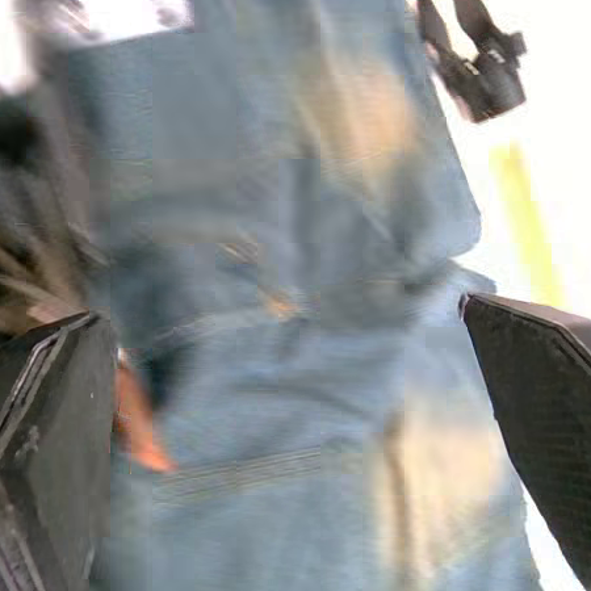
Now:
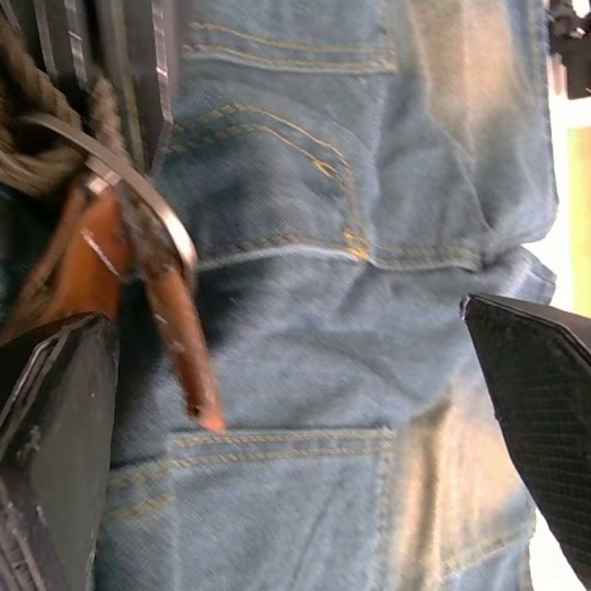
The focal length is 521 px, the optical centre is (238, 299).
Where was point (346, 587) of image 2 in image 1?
[331, 588]
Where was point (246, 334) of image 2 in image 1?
[188, 391]
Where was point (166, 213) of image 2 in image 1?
hidden
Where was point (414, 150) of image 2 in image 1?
[325, 210]
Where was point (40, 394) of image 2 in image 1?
on the gripper
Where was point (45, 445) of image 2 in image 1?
on the gripper
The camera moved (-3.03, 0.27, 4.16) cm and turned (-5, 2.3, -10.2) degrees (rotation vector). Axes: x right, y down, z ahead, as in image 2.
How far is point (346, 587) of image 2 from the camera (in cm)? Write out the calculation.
Same point in image 1: (331, 588)
Lens distortion: small
Corrected for the turn = (331, 588) rotated by (5, -2.3, 10.2) degrees = (260, 540)
Disparity in x = 260 - 346 = -86 px
Pixels from centre = 260 - 238 = 22 px
Depth = (focal length × move right - pixels from centre × move ahead) / disparity = (521 × (-3.03) - 22 × 4.16) / (-86) = (-1578.63 - 91.52) / (-86) = -1670.15 / (-86) = 19.4 cm
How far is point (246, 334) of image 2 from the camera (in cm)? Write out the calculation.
Same point in image 1: (188, 391)
Lens distortion: small
Corrected for the turn = (188, 391) rotated by (5, -2.3, 10.2) degrees = (156, 333)
Disparity in x = 156 - 246 = -90 px
Pixels from centre = 156 - 238 = -82 px
Depth = (focal length × move right - pixels from centre × move ahead) / disparity = (521 × (-3.03) - (-82) × 4.16) / (-90) = (-1578.63 - (-341.12)) / (-90) = -1237.51 / (-90) = 13.8 cm
